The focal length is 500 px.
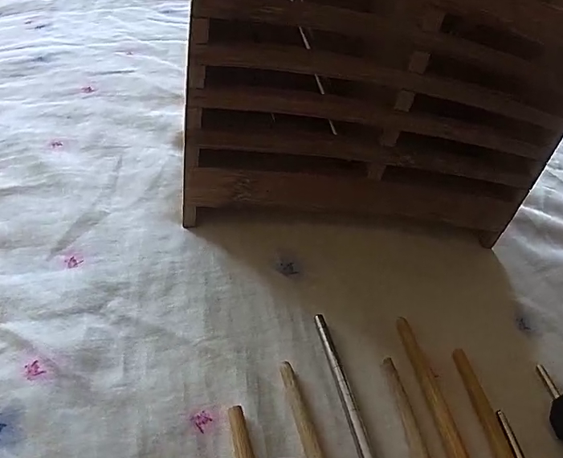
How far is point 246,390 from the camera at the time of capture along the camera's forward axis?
0.450 ft

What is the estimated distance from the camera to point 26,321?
0.138 meters

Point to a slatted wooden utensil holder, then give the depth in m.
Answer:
(377, 95), 0.158 m

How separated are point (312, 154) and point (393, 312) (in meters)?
0.062

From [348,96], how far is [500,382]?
0.111 metres

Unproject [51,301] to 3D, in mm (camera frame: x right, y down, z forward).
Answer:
(-73, 21, 146)

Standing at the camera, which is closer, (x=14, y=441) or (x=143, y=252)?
(x=14, y=441)

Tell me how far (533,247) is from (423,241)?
0.066 metres

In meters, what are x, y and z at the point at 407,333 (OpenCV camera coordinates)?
(0.043, 0.034, 0.163)

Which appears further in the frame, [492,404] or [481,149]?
[481,149]

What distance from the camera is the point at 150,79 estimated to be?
0.264 meters

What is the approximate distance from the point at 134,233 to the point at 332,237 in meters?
0.075

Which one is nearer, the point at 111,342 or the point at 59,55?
the point at 111,342

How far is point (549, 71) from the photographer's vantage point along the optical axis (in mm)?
154

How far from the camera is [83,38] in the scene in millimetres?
299

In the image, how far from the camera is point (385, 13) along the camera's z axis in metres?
0.137

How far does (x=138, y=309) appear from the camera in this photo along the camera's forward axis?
15.1 centimetres

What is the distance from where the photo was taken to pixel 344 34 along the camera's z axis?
5.55 inches
